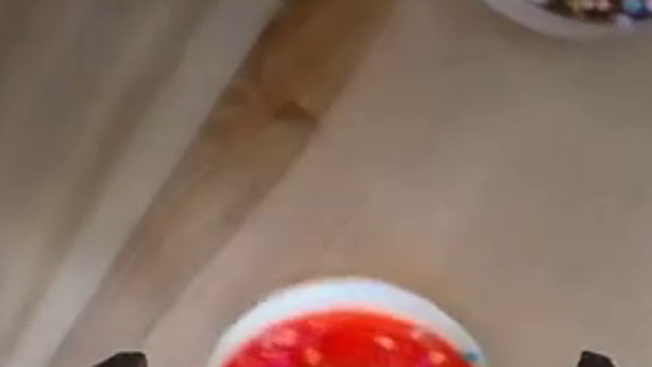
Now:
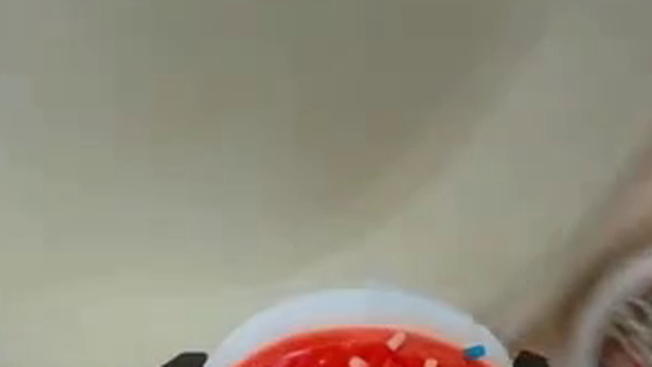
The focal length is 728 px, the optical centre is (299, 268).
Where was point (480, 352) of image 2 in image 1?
moved
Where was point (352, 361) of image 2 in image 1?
moved
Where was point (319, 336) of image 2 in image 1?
moved
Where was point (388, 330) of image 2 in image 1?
moved
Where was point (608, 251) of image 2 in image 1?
out of view
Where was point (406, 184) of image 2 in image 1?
out of view
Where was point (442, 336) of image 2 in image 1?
moved
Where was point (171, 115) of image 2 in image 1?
out of view
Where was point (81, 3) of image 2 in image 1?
out of view
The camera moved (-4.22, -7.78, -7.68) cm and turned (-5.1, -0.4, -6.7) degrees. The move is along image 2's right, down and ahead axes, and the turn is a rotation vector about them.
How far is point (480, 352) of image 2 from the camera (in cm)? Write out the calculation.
Same point in image 1: it moved, so can't triangulate
Estimated depth ≈ 9.1 cm
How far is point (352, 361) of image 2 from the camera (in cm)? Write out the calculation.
Same point in image 1: it moved, so can't triangulate
Estimated depth ≈ 8.8 cm
